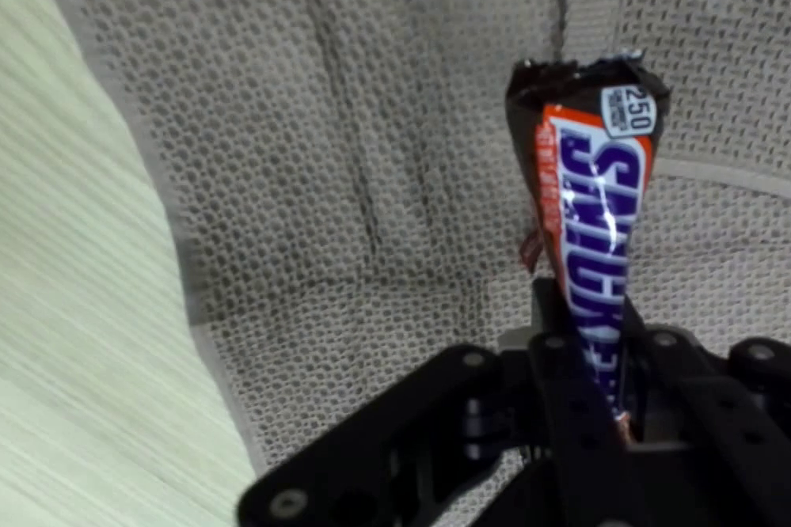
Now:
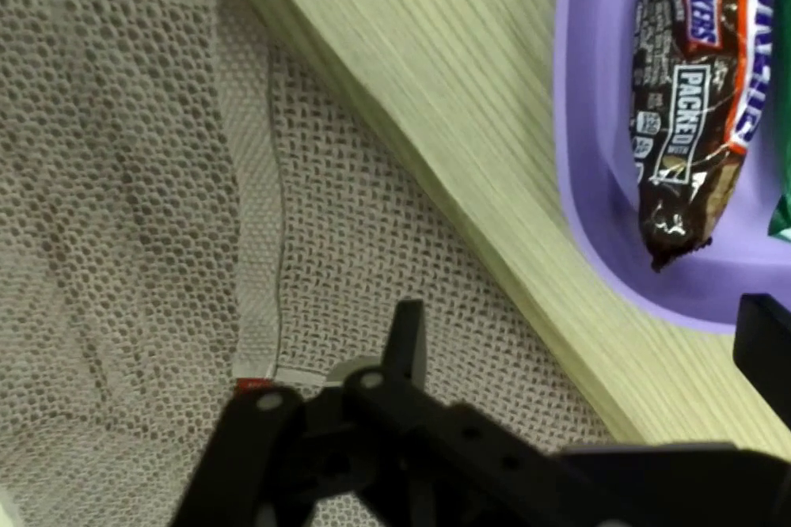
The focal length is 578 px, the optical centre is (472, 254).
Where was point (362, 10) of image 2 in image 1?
out of view
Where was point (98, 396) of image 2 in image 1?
[367, 247]
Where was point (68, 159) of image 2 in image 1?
out of view
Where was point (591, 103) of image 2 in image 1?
out of view
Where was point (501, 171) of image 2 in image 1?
out of view
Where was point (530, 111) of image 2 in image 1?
out of view
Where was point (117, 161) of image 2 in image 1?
out of view
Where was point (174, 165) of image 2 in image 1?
out of view
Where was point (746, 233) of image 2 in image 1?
out of view
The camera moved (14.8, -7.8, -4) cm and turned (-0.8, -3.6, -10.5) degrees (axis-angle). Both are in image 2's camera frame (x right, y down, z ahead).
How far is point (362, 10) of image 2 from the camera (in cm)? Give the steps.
In image 1: out of view, so can't triangulate
Estimated depth ≈ 19.6 cm
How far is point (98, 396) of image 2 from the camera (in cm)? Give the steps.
In image 1: (367, 247)
Lens distortion: small
With the camera's turn undone = (367, 247) rotated by (0.8, 3.6, 10.5) degrees = (408, 224)
Parallax in x = 408 − 98 = 310 px
Pixels from centre = 408 − 472 = -64 px
Depth = (focal length × move right − pixels from centre × move ahead) / parallax = (578 × 14.8 − (-64) × (-4)) / 310 = (8554.4 − 256) / 310 = 8298.4 / 310 = 26.8 cm
